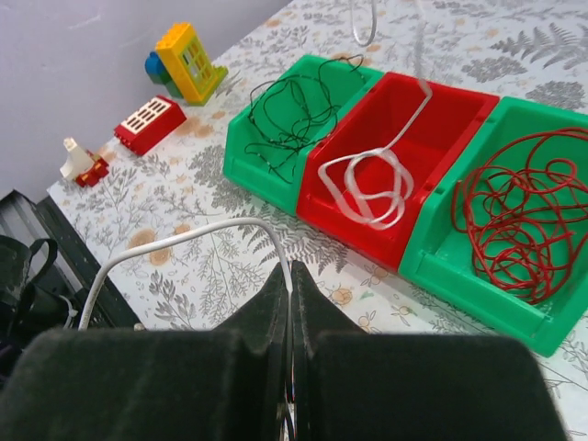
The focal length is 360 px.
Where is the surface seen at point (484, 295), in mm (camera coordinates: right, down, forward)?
(140, 52, 264)

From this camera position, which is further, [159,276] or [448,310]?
[159,276]

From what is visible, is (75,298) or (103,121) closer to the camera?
(75,298)

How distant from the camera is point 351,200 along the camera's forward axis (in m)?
0.40

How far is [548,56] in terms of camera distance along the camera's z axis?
0.45m

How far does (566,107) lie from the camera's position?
0.40 m

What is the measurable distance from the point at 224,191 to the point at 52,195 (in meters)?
0.31

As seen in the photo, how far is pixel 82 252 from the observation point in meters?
0.48

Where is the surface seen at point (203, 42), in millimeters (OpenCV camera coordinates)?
(-182, -364, 717)

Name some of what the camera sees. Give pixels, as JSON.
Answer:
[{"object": "black wire", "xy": [294, 116]}, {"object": "red wire", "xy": [514, 215]}, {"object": "white cable", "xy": [367, 183]}]

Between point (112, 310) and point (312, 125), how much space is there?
33.1 cm

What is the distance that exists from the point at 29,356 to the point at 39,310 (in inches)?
16.31

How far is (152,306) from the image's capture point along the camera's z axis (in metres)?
0.39

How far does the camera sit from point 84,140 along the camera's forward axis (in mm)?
643

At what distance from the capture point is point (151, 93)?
693 mm

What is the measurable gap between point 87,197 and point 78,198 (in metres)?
0.02

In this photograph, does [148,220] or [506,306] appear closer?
[506,306]

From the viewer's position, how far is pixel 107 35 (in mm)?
599
